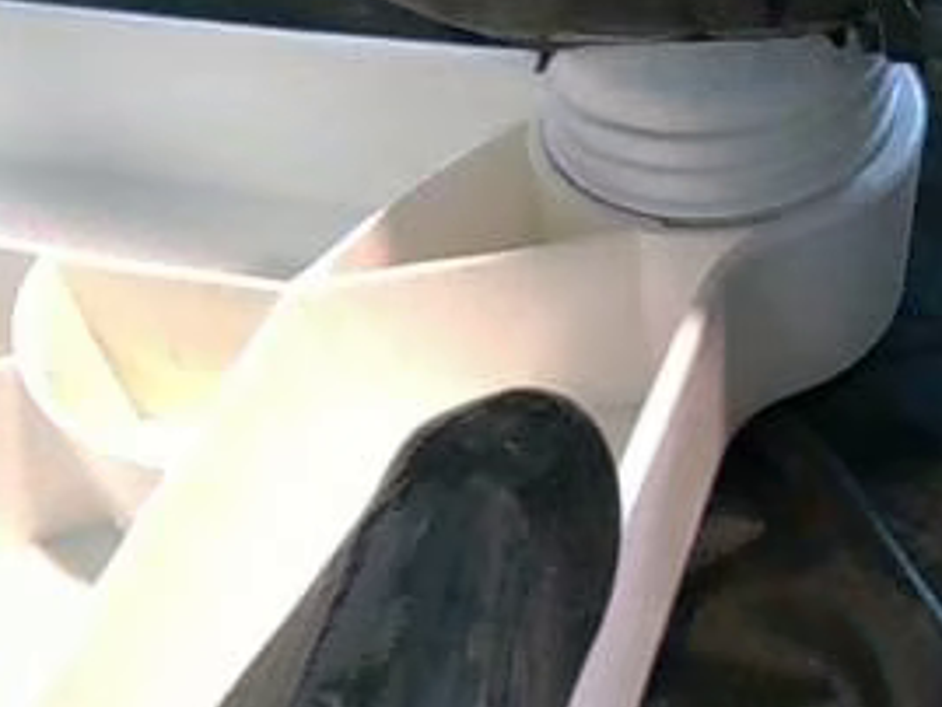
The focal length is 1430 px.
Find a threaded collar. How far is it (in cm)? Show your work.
Pixel: (723, 159)
Edges: (541, 141), (888, 125)
Size in pixels = sqrt((888 - 541)^2 + (141 - 125)^2) = 347 px
Real size: about 4.7 cm
Depth = focal length * real size / size in pixels = 1430 * 4.7 / 347 = 19.4 cm
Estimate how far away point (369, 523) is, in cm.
8.0
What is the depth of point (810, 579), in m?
0.176
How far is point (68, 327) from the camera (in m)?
0.186
